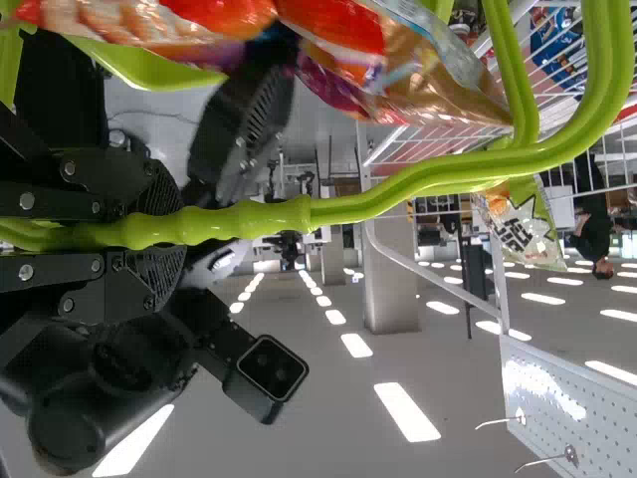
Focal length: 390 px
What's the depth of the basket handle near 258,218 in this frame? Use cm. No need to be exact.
The camera is 13 centimeters from the basket handle near 258,218.
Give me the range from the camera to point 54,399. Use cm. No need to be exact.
28 centimeters, roughly.
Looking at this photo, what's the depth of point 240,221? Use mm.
132 millimeters.
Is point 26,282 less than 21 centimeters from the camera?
Yes
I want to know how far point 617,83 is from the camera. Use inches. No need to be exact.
That's 5 inches.
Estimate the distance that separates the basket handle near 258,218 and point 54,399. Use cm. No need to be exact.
I'd say 26 centimeters.
